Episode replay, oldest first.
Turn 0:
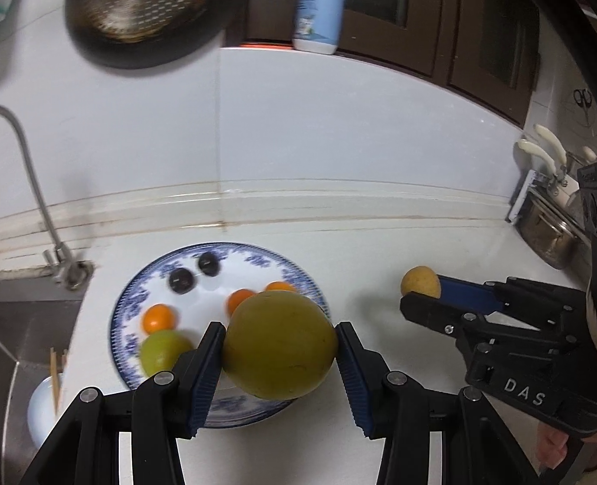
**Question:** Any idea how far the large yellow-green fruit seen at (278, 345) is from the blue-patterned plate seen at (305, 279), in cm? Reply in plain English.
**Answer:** Close to 20.0 cm.

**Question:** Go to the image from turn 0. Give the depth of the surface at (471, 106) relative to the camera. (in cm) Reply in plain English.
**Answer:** Somewhere near 36.0 cm.

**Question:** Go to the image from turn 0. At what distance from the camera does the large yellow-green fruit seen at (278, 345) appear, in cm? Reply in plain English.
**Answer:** It's about 9.0 cm away.

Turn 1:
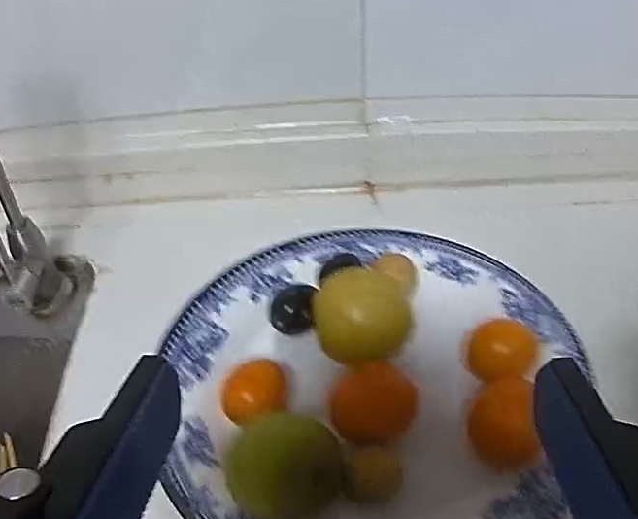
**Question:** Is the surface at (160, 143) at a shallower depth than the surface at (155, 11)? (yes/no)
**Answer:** no

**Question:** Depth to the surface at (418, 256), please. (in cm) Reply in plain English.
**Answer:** It's roughly 34.6 cm from the lens.

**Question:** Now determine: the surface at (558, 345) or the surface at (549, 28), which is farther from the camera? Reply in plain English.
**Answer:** My answer is the surface at (549, 28).

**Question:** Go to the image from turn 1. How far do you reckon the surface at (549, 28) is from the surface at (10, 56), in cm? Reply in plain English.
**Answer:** Close to 36.2 cm.

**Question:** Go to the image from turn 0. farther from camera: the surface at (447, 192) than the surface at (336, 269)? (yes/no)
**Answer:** yes

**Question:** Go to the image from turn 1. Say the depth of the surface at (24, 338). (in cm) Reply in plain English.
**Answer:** Around 34.5 cm.

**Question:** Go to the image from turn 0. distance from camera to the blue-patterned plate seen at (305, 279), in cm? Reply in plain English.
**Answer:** Looks like 29.0 cm.

